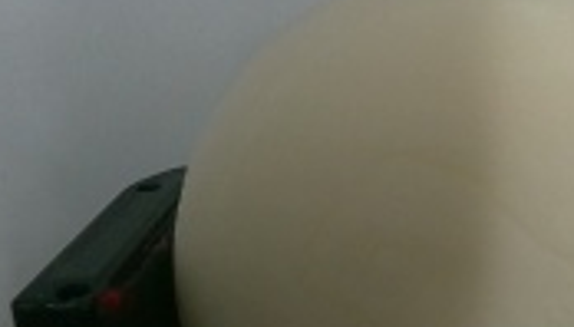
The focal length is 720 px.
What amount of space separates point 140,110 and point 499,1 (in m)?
0.067

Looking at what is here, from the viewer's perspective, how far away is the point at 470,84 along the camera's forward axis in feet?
0.200

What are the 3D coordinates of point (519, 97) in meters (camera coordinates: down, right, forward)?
(-0.006, 0.020, 0.060)

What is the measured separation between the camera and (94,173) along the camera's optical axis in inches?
4.62

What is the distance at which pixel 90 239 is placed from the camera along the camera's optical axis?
0.083m

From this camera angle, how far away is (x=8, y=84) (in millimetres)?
119

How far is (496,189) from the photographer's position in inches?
2.37

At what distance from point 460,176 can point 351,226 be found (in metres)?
0.011

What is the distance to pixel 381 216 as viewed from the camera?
0.063m

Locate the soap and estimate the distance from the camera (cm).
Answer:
[486, 269], 6.1 cm

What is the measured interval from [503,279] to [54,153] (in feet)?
0.263

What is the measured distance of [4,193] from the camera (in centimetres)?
12.1

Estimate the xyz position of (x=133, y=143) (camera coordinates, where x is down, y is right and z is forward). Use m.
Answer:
(-0.003, -0.023, 0.116)

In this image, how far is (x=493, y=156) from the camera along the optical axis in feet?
0.197

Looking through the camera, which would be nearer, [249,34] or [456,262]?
[456,262]

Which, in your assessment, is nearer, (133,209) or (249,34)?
(133,209)

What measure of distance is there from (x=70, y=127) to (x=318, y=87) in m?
0.062

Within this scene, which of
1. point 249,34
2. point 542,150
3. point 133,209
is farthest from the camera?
point 249,34
